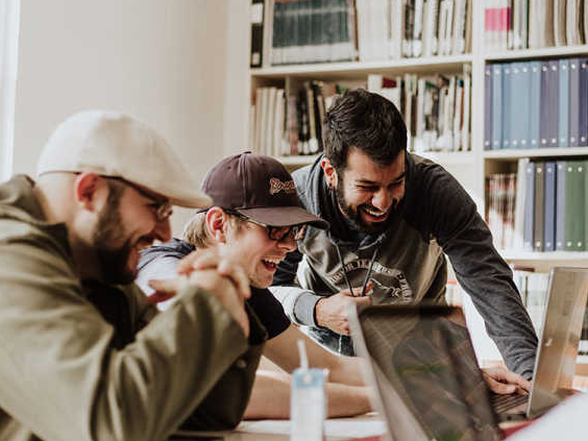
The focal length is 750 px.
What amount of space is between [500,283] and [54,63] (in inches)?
58.4

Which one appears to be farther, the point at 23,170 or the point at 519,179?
the point at 519,179

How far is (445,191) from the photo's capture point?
2.07 meters

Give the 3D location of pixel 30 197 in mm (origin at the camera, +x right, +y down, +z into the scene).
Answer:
(-357, -31, 1017)

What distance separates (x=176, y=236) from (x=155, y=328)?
216 centimetres

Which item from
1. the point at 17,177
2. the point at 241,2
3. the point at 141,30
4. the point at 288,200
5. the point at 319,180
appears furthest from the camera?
the point at 241,2

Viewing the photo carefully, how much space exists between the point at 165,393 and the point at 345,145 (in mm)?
1228

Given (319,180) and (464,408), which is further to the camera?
(319,180)

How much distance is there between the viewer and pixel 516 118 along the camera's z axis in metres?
3.01

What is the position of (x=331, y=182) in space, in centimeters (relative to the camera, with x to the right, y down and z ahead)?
(10, -11, 211)

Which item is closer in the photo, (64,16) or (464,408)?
(464,408)

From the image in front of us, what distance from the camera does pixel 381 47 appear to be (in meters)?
3.21

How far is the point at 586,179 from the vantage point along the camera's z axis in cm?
292

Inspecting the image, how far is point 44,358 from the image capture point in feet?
2.77

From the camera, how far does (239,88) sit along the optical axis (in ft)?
11.3

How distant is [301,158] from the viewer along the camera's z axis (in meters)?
3.27

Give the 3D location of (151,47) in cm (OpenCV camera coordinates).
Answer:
(-55, -67, 288)

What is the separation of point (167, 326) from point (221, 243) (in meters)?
0.82

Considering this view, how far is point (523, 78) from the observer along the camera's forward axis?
3.01 meters

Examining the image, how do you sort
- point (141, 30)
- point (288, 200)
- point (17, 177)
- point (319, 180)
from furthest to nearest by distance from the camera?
point (141, 30), point (319, 180), point (288, 200), point (17, 177)

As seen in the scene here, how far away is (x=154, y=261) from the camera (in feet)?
5.16

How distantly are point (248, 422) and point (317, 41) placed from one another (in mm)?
2270

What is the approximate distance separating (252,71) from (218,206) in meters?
1.80
